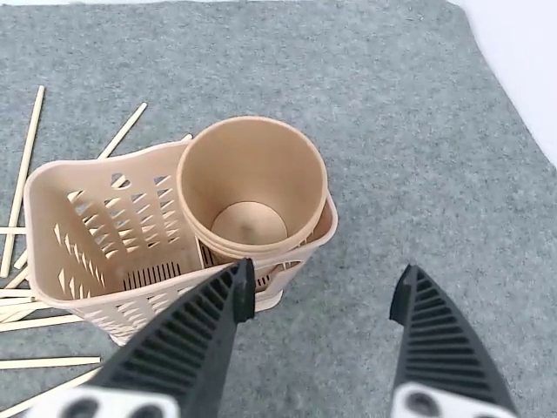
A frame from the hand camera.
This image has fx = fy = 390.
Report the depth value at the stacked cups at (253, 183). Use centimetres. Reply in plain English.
I'd estimate 25 centimetres.
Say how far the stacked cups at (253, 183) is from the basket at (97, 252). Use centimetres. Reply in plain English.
~12 centimetres
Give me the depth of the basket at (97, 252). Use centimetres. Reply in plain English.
Its depth is about 28 centimetres.
